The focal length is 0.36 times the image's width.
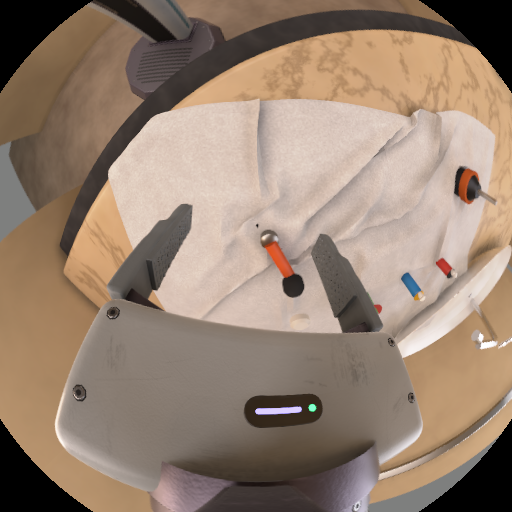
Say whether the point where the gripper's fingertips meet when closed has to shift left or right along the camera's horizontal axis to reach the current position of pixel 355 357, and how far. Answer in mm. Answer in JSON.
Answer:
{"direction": "right", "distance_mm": 31}

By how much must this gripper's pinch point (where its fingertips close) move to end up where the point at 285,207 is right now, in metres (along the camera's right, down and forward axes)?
(0.044, -0.052, 0.119)

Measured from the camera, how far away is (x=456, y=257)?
0.326 metres

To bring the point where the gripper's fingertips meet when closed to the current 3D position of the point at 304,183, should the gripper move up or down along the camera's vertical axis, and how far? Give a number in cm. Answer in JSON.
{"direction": "up", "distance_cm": 8.4}

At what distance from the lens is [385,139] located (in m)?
0.180

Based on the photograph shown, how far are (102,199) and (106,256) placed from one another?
143 millimetres

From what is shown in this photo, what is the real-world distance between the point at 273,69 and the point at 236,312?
468 millimetres

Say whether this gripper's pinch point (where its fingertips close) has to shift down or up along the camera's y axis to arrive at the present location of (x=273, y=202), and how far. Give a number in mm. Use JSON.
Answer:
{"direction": "up", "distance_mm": 55}

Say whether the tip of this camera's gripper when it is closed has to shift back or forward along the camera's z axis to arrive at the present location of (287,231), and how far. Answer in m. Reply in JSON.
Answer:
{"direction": "forward", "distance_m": 0.127}

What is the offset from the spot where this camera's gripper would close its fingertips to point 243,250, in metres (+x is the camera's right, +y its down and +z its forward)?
(-0.021, 0.011, 0.166)

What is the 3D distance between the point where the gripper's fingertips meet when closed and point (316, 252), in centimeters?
5.3

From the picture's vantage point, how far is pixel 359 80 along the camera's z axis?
14.0 centimetres

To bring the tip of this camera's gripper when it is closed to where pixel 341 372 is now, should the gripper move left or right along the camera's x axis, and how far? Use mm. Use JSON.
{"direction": "right", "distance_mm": 24}

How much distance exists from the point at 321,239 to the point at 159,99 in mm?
337

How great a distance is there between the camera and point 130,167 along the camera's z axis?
214 millimetres

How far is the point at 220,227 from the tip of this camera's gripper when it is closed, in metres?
0.146

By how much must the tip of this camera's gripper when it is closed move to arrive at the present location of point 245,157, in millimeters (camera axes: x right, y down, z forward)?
(-14, -112, 76)

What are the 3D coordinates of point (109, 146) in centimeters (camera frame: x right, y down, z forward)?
(-29.1, -21.7, 23.3)

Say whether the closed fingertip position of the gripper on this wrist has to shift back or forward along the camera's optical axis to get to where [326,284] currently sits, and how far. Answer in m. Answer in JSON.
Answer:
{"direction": "back", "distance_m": 0.023}

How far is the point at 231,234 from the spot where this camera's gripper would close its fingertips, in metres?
0.147
